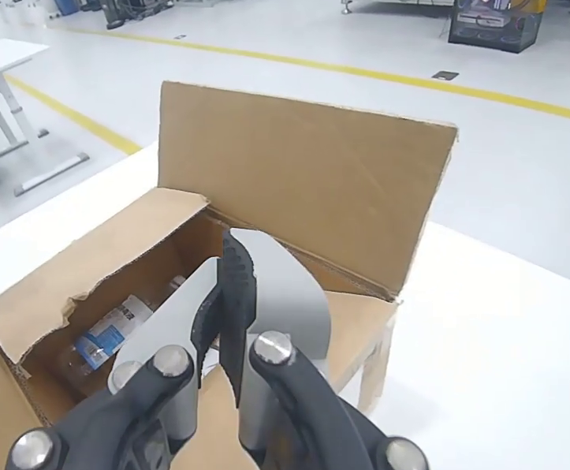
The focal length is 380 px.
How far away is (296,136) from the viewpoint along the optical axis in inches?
12.23

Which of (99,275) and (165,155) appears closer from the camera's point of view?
(99,275)

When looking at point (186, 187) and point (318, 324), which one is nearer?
point (318, 324)

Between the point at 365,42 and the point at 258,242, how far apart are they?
3149 millimetres

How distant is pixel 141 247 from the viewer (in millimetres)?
337

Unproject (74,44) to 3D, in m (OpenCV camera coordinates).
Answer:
(-2.459, -2.232, 4.166)

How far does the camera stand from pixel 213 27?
147.02 inches

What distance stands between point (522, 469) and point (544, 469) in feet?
0.06

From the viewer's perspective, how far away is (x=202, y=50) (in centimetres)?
326.2

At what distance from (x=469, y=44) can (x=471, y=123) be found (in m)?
1.02

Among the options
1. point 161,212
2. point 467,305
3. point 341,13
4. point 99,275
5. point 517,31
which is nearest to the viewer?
point 99,275

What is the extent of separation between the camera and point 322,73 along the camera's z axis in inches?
100.92

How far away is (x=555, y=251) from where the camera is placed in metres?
1.33

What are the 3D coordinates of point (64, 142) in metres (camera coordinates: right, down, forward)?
(-1.438, -0.603, 2.290)

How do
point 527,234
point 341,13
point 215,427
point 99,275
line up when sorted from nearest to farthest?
point 215,427, point 99,275, point 527,234, point 341,13

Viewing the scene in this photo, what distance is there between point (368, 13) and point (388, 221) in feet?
11.99

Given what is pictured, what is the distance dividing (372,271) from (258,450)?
216mm

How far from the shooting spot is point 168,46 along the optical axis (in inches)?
136.80

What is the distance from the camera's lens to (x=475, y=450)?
0.35 m

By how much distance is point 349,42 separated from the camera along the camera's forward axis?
2915mm

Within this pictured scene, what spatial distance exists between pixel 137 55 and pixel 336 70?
2007 millimetres

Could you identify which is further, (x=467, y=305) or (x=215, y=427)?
(x=467, y=305)

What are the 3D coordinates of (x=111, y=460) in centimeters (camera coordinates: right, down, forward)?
(-3.1, 4.0, 6.0)
